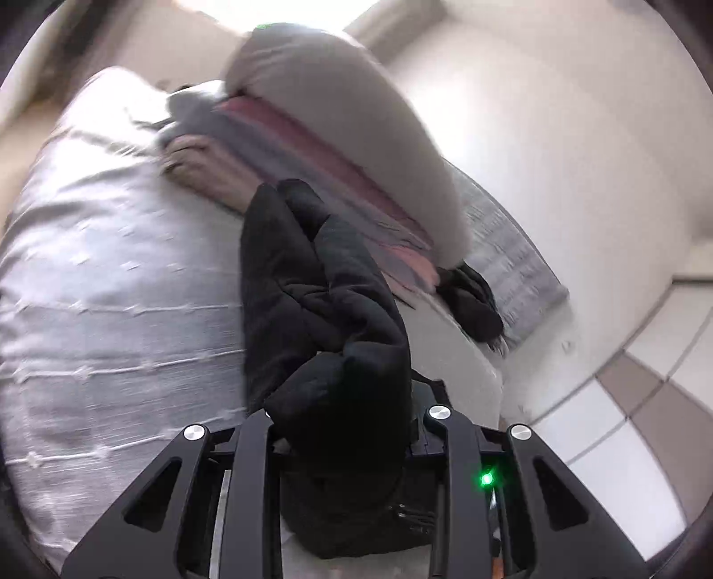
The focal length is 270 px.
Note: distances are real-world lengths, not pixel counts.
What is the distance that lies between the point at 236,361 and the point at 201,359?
0.047 meters

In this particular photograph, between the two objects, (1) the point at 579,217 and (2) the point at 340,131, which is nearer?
(2) the point at 340,131

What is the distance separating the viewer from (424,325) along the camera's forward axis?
89.0cm

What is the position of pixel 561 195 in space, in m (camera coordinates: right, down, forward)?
(1.547, -0.705, 1.535)

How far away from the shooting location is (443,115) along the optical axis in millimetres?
1926

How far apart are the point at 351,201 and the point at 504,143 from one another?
72.52 inches

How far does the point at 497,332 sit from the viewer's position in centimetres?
128.8

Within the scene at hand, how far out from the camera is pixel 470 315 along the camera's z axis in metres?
1.268

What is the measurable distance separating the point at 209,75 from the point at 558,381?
3872mm

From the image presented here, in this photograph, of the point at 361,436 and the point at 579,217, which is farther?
the point at 579,217

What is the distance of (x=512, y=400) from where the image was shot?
1761 millimetres

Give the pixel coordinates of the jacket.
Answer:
(311,285)

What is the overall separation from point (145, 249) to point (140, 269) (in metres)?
0.045

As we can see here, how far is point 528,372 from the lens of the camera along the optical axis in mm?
1709

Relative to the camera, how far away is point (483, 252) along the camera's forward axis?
1804mm

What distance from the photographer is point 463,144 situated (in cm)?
187.5

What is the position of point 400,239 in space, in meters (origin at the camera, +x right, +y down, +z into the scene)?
(0.135, -0.148, 0.789)

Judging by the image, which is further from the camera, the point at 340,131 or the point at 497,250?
the point at 497,250

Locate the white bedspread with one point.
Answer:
(111,290)
